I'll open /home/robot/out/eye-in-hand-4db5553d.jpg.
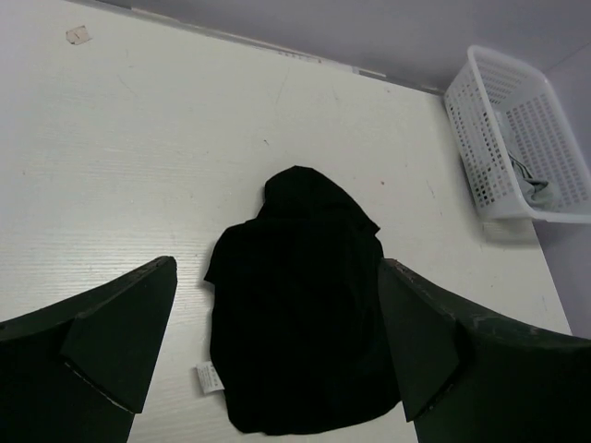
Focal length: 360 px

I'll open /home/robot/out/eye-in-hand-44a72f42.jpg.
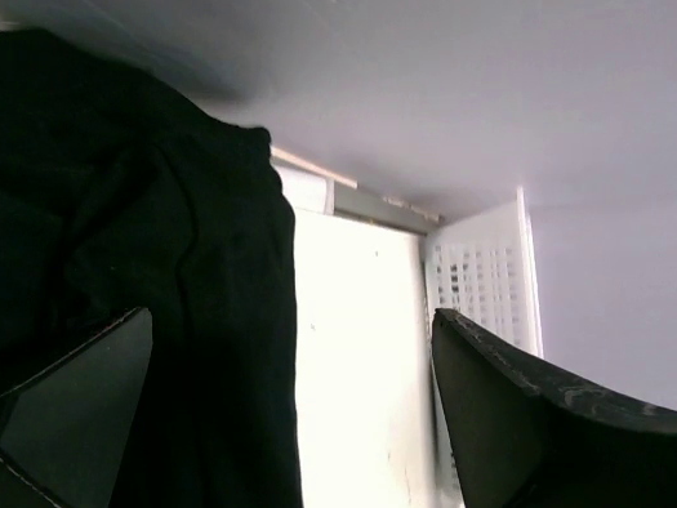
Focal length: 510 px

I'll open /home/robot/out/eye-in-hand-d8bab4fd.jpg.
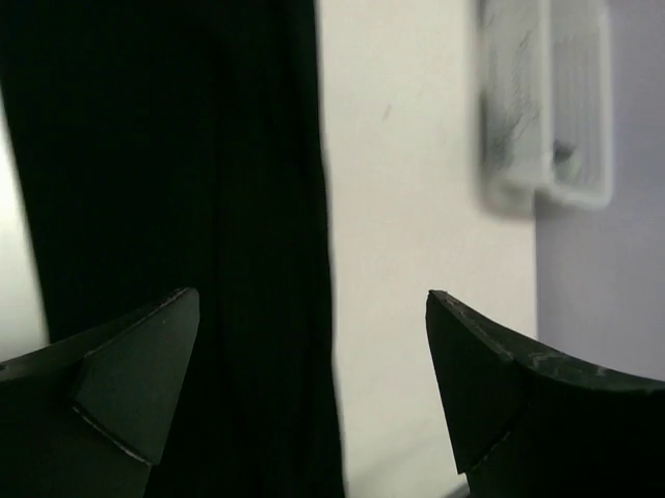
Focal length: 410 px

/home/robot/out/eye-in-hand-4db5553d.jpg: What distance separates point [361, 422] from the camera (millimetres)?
It's roughly 438 millimeters from the lens.

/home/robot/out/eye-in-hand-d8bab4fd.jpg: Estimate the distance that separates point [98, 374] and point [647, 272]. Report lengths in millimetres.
They're about 783 millimeters apart.

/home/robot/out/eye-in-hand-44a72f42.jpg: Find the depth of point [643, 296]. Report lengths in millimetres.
Estimated at 673 millimeters.

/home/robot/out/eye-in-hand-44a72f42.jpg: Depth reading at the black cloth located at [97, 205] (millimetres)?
Its depth is about 142 millimeters.

